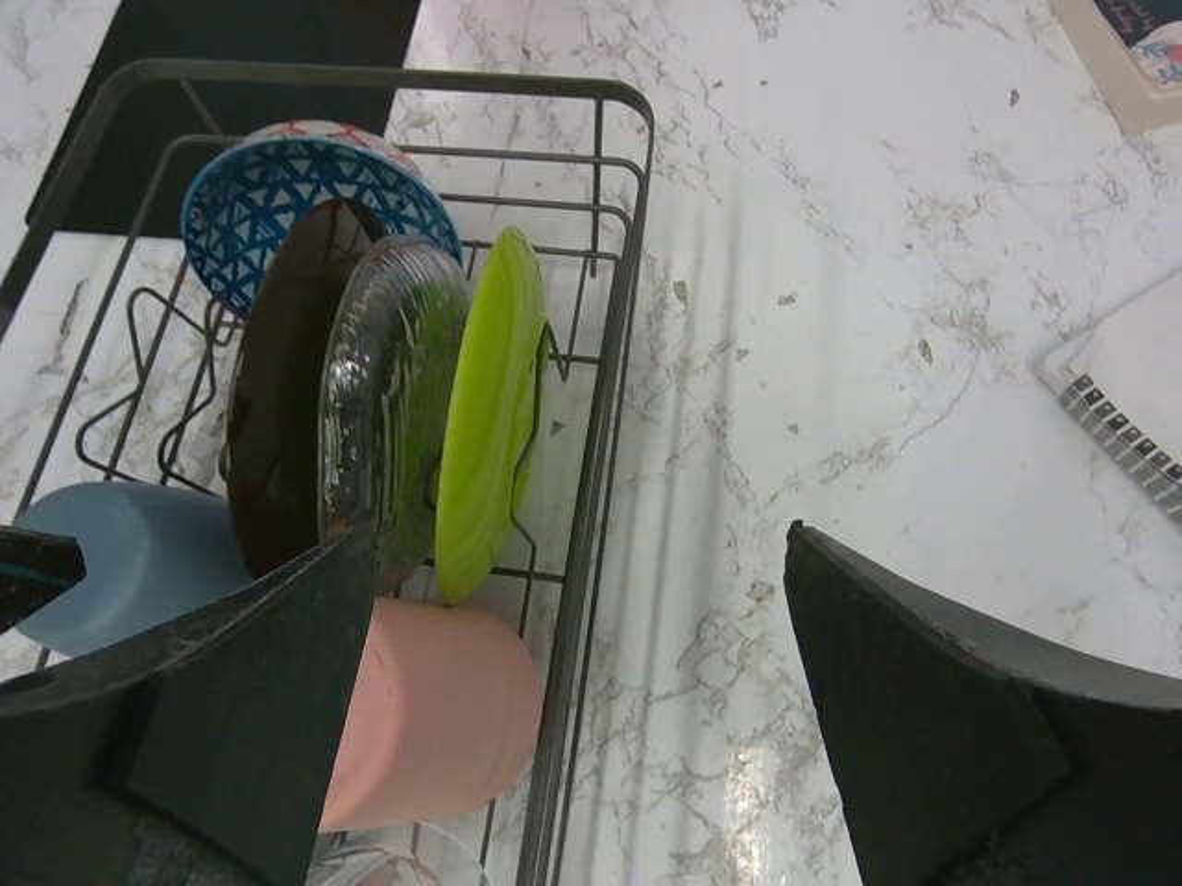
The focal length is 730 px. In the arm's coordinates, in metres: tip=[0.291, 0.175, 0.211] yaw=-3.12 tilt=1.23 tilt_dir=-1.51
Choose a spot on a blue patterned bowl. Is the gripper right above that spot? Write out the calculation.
Blue patterned bowl: pixel (252, 192)
Going straight down, the gripper lands at: (626, 639)
Gap right in the image ≈ -0.145 m
Gap up in the image ≈ 0.170 m
Image right, in the arm's axes = (cos(yaw), sin(yaw)) = (cos(-3.12), sin(-3.12)) = (-1.000, -0.022)
Image up, in the arm's axes = (-sin(yaw), cos(yaw)) = (0.022, -1.000)
Move = gap right × image right + gap up × image up = -0.145 × (-1.000, -0.022) + 0.170 × (0.022, -1.000) = (0.149, -0.167) m
Goal = tip + move = (0.291, 0.175) + (0.149, -0.167) = (0.440, 0.008) m
Length of the move = √(0.149² + (-0.167)²) = 0.224 m
Lined up (within 0.02 m)? 0.224 ≥ 0.02, so no
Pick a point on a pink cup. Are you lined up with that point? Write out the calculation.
Pink cup: pixel (446, 709)
Going straight down, the gripper lands at: (626, 639)
Gap right in the image ≈ -0.047 m
Gap up in the image ≈ -0.031 m
Image right, in the arm's axes = (cos(yaw), sin(yaw)) = (cos(-3.12), sin(-3.12)) = (-1.000, -0.022)
Image up, in the arm's axes = (-sin(yaw), cos(yaw)) = (0.022, -1.000)
Move = gap right × image right + gap up × image up = -0.047 × (-1.000, -0.022) + (-0.031) × (0.022, -1.000) = (0.046, 0.032) m
Goal = tip + move = (0.291, 0.175) + (0.046, 0.032) = (0.337, 0.207) m
Length of the move = √(0.046² + 0.032²) = 0.056 m
Lined up (within 0.02 m)? 0.056 ≥ 0.02, so no
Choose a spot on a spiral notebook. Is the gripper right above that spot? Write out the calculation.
Spiral notebook: pixel (1114, 377)
Going straight down, the gripper lands at: (626, 639)
Gap right in the image ≈ 0.237 m
Gap up in the image ≈ 0.116 m
Image right, in the arm's axes = (cos(yaw), sin(yaw)) = (cos(-3.12), sin(-3.12)) = (-1.000, -0.022)
Image up, in the arm's axes = (-sin(yaw), cos(yaw)) = (0.022, -1.000)
Move = gap right × image right + gap up × image up = 0.237 × (-1.000, -0.022) + 0.116 × (0.022, -1.000) = (-0.234, -0.121) m
Goal = tip + move = (0.291, 0.175) + (-0.234, -0.121) = (0.057, 0.054) m
Length of the move = √((-0.234)² + (-0.121)²) = 0.263 m
Lined up (within 0.02 m)? 0.263 ≥ 0.02, so no
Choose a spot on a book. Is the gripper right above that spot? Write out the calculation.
Book: pixel (1127, 41)
Going straight down, the gripper lands at: (626, 639)
Gap right in the image ≈ 0.279 m
Gap up in the image ≈ 0.305 m
Image right, in the arm's axes = (cos(yaw), sin(yaw)) = (cos(-3.12), sin(-3.12)) = (-1.000, -0.022)
Image up, in the arm's axes = (-sin(yaw), cos(yaw)) = (0.022, -1.000)
Move = gap right × image right + gap up × image up = 0.279 × (-1.000, -0.022) + 0.305 × (0.022, -1.000) = (-0.272, -0.311) m
Goal = tip + move = (0.291, 0.175) + (-0.272, -0.311) = (0.019, -0.136) m
Length of the move = √((-0.272)² + (-0.311)²) = 0.413 m
Lined up (within 0.02 m)? 0.413 ≥ 0.02, so no
